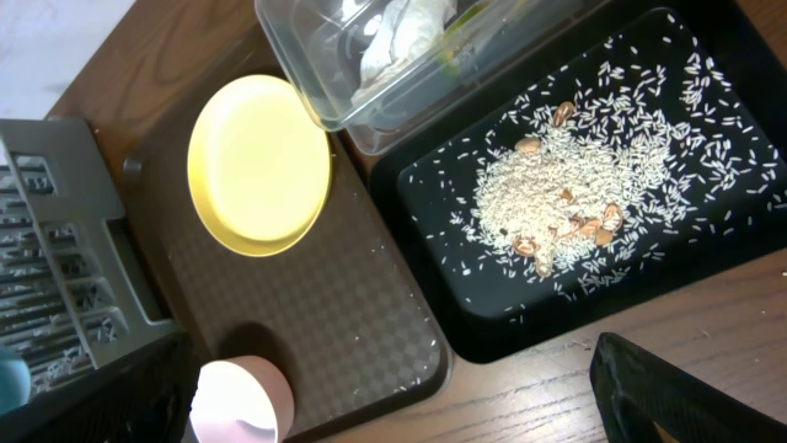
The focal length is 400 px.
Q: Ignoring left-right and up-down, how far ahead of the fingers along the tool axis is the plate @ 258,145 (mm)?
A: ~347 mm
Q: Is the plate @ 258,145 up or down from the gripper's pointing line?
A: down
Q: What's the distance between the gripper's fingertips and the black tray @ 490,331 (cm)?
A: ~27 cm
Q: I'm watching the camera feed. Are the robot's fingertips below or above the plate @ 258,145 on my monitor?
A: below
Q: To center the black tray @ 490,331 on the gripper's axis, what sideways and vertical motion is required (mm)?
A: right: 85 mm and down: 161 mm
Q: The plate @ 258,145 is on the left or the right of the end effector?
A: left
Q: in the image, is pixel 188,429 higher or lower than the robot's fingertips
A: lower
